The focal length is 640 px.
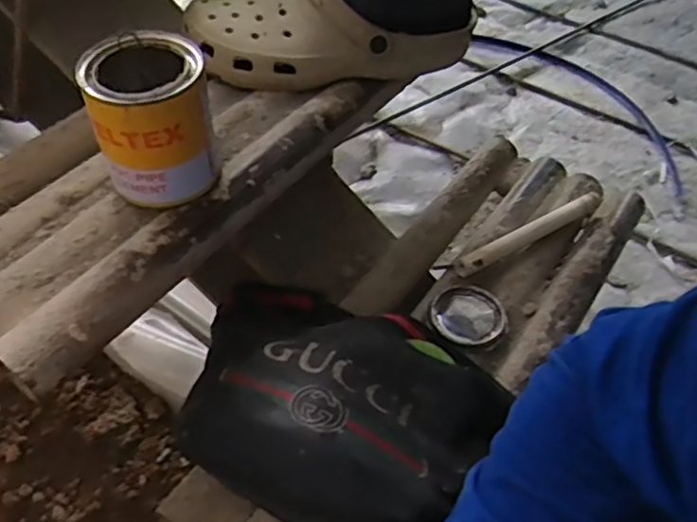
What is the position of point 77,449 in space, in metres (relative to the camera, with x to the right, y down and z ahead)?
(-0.334, 0.232, 0.793)

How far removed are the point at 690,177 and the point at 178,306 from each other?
0.848 meters

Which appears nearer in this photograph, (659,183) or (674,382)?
(674,382)

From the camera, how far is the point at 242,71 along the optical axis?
1.899ft

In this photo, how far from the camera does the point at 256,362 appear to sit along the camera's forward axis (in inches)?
19.85

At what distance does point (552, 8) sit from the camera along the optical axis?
57.82 inches

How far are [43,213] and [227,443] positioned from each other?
222mm

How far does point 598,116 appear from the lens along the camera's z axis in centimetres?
120.7

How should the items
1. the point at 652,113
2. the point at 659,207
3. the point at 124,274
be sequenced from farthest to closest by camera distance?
the point at 652,113 → the point at 659,207 → the point at 124,274

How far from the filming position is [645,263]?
3.195 feet

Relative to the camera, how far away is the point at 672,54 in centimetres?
129.3

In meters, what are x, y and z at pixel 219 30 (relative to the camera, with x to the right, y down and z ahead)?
(-0.117, -0.208, 0.582)

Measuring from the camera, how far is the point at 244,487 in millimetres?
482

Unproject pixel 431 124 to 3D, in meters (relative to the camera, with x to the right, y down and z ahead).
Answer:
(0.151, -0.250, 1.178)

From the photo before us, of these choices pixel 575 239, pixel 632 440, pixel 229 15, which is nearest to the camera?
pixel 632 440

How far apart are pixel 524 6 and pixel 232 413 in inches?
51.23

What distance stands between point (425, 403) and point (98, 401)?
1.636ft

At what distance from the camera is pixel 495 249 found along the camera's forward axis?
65.6 cm

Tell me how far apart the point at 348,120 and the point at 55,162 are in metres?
0.252

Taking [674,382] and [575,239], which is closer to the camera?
[674,382]

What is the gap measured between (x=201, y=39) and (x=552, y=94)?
2.935ft

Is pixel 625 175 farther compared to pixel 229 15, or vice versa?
pixel 625 175

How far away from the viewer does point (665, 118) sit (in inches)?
46.96
